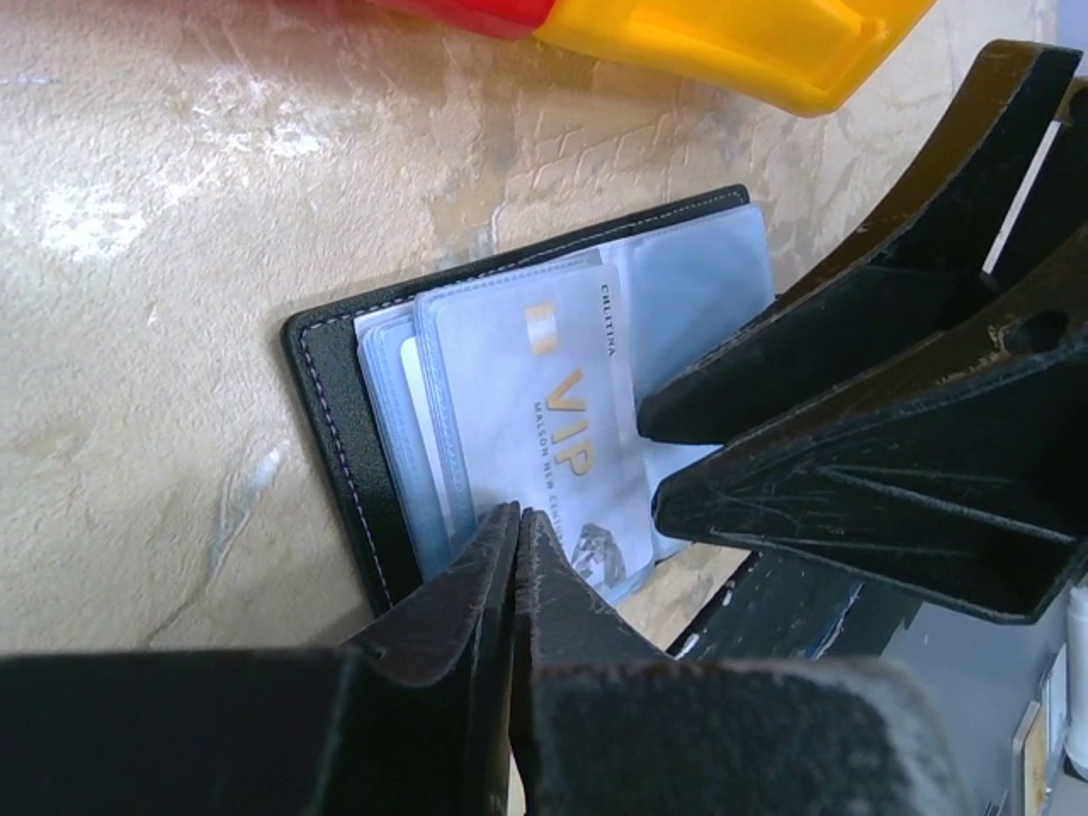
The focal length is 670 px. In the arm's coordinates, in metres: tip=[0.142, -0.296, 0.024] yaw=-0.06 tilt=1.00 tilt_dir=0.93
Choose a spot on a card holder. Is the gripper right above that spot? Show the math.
Card holder: pixel (318, 335)
Spot straight below the gripper: (483, 513)
Offset right in the picture ≈ -0.041 m
Offset up in the picture ≈ 0.041 m
Picture right, in the arm's axes = (cos(yaw), sin(yaw)) = (cos(-0.06), sin(-0.06)) = (0.998, -0.060)
Picture up, in the arm's axes = (-sin(yaw), cos(yaw)) = (0.060, 0.998)
Move = offset right * picture right + offset up * picture up = -0.041 * (0.998, -0.060) + 0.041 * (0.060, 0.998) = (-0.038, 0.043) m
Goal = tip + move = (0.142, -0.296) + (-0.038, 0.043) = (0.104, -0.253) m
Distance to move = sqrt((-0.038)^2 + 0.043^2) = 0.057 m
Lined up (within 0.02 m)? 0.057 >= 0.02, so no
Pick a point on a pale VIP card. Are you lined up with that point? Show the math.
Pale VIP card: pixel (534, 347)
Spot straight below the gripper: (483, 513)
Offset right in the picture ≈ 0.008 m
Offset up in the picture ≈ 0.040 m
Picture right, in the arm's axes = (cos(yaw), sin(yaw)) = (cos(-0.06), sin(-0.06)) = (0.998, -0.060)
Picture up, in the arm's axes = (-sin(yaw), cos(yaw)) = (0.060, 0.998)
Move = offset right * picture right + offset up * picture up = 0.008 * (0.998, -0.060) + 0.040 * (0.060, 0.998) = (0.010, 0.039) m
Goal = tip + move = (0.142, -0.296) + (0.010, 0.039) = (0.152, -0.257) m
Distance to move = sqrt(0.010^2 + 0.039^2) = 0.040 m
Lined up (within 0.02 m)? 0.040 >= 0.02, so no
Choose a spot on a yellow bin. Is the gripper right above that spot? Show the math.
Yellow bin: pixel (799, 55)
Spot straight below the gripper: (483, 513)
Offset right in the picture ≈ 0.073 m
Offset up in the picture ≈ 0.117 m
Picture right, in the arm's axes = (cos(yaw), sin(yaw)) = (cos(-0.06), sin(-0.06)) = (0.998, -0.060)
Picture up, in the arm's axes = (-sin(yaw), cos(yaw)) = (0.060, 0.998)
Move = offset right * picture right + offset up * picture up = 0.073 * (0.998, -0.060) + 0.117 * (0.060, 0.998) = (0.080, 0.112) m
Goal = tip + move = (0.142, -0.296) + (0.080, 0.112) = (0.222, -0.184) m
Distance to move = sqrt(0.080^2 + 0.112^2) = 0.138 m
Lined up (within 0.02 m)? 0.138 >= 0.02, so no
